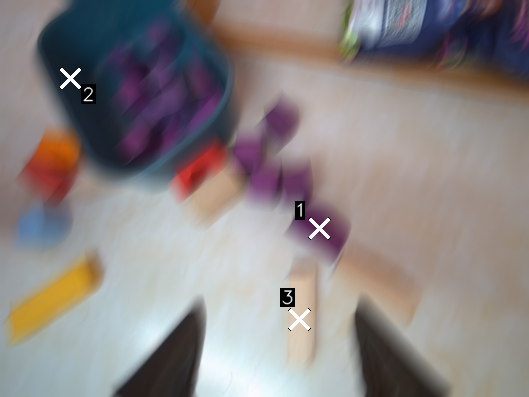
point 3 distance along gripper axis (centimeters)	7.4
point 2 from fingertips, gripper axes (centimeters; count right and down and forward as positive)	[-25.4, -8.2, 23.5]
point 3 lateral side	right
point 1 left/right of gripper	right
